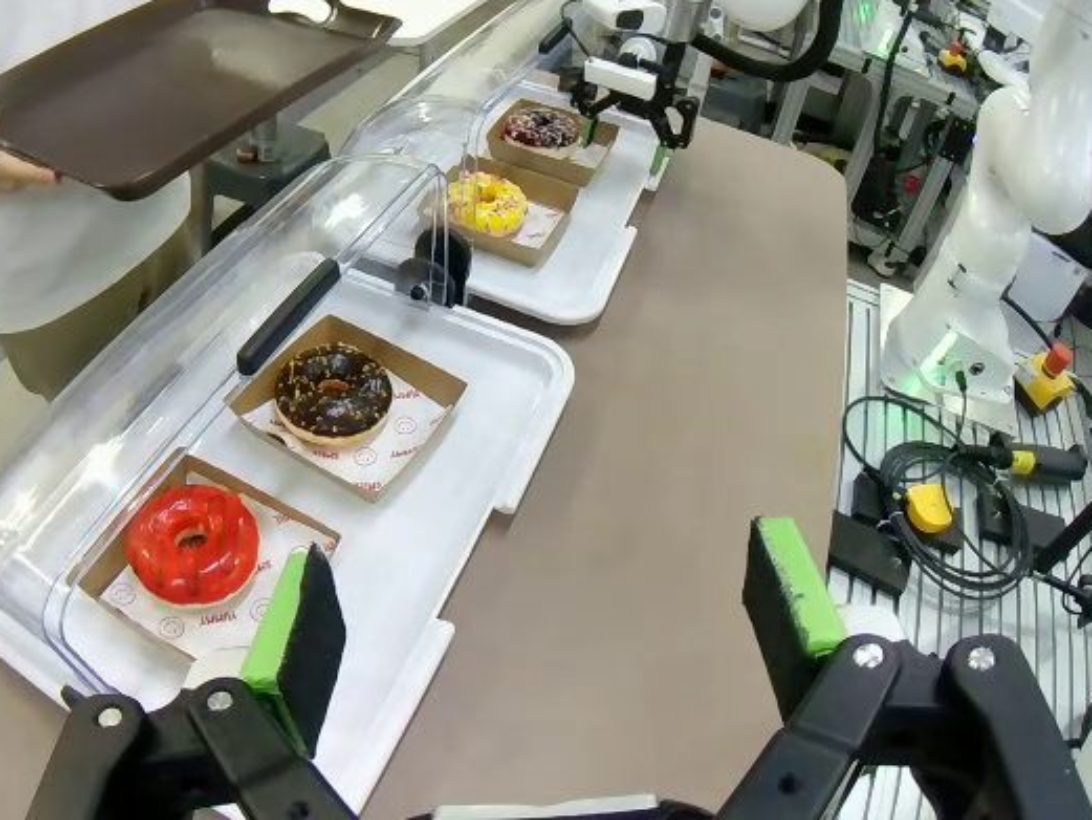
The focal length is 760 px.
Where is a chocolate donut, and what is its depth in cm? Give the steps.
Location: (334, 395)
Opposite edges: (275, 395), (390, 395)
Size in the image = 390 - 275 = 115 px
Actual size ≈ 9.0 cm
Distance = focal length × actual size / size in the image = 760 × 9.0 / 115 = 59.5 cm
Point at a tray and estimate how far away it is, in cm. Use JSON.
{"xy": [403, 552], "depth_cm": 51.6}
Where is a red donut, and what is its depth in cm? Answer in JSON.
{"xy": [193, 537], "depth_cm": 47.3}
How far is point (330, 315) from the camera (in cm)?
62.8
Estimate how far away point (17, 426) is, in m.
1.542
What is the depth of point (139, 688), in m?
0.411
